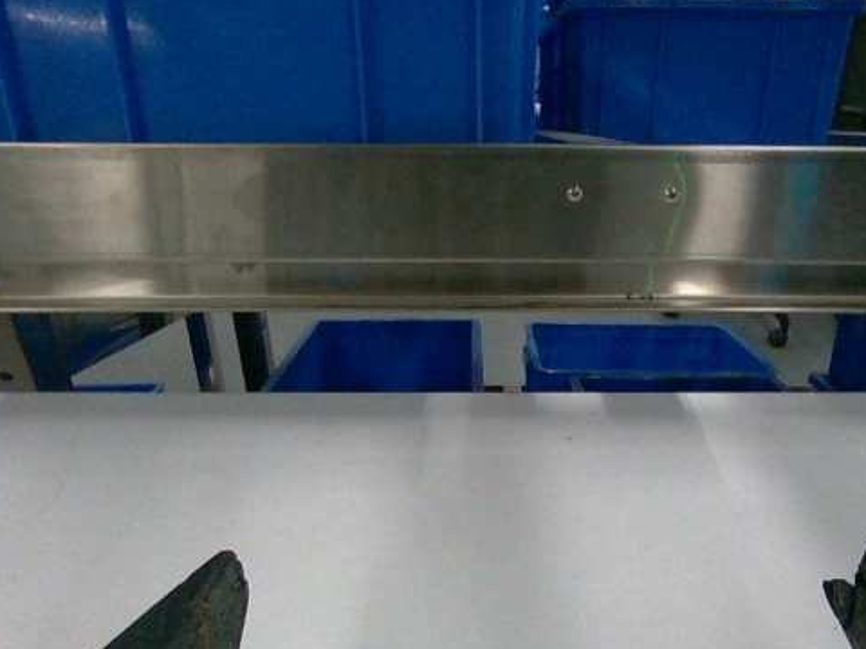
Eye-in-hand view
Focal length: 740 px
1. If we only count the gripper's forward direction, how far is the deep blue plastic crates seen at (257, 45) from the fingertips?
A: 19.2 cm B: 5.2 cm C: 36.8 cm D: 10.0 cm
C
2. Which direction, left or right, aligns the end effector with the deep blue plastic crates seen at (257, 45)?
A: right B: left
B
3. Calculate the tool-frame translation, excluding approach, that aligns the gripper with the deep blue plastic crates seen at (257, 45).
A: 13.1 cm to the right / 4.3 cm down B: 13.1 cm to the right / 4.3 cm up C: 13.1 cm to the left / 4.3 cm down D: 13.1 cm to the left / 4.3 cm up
D
